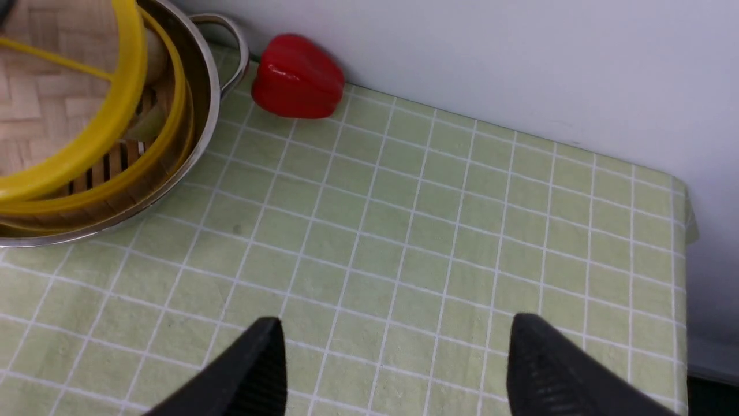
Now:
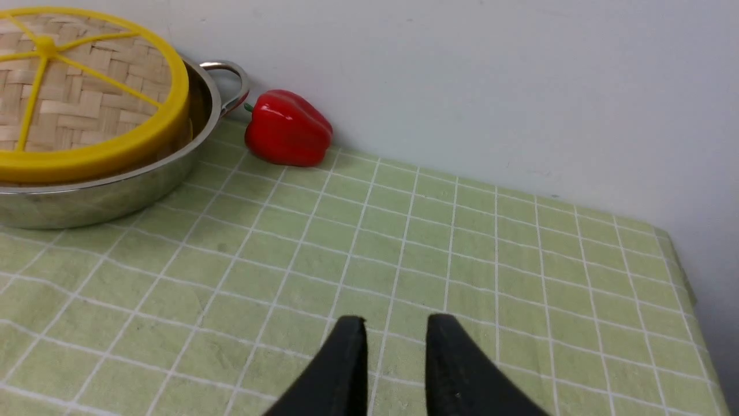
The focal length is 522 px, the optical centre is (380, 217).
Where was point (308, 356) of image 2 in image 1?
[319, 348]
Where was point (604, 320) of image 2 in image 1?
[594, 297]
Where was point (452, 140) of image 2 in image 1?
[474, 89]
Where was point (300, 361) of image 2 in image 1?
[312, 354]
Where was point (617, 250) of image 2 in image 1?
[626, 211]
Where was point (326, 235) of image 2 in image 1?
[336, 209]
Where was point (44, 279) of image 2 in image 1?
[79, 276]
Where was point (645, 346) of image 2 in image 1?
[626, 325]
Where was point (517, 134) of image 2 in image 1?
[544, 91]
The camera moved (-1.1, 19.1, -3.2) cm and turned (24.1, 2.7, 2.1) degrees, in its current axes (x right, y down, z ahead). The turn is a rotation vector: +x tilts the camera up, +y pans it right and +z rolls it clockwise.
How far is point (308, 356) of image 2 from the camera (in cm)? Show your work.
In image 1: (319, 348)
Lens distortion: small
Corrected for the turn = (319, 348) rotated by (-24.1, -2.7, -2.1) degrees = (287, 633)
Shift in y = 633 − 356 = 277 px
Pixels from centre = 633 − 217 = 416 px
Depth = (focal length × move down − pixels from centre × move ahead) / shift = (522 × 19.1 − 416 × (-3.2)) / 277 = (9970.2 − (-1331.2)) / 277 = 11301.4 / 277 = 40.8 cm
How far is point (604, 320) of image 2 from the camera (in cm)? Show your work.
In image 1: (594, 297)
Lens distortion: small
Corrected for the turn = (594, 297) rotated by (-24.1, -2.7, -2.1) degrees = (607, 539)
Shift in y = 539 − 320 = 219 px
Pixels from centre = 539 − 217 = 322 px
Depth = (focal length × move down − pixels from centre × move ahead) / shift = (522 × 19.1 − 322 × (-3.2)) / 219 = (9970.2 − (-1030.4)) / 219 = 11000.6 / 219 = 50.2 cm
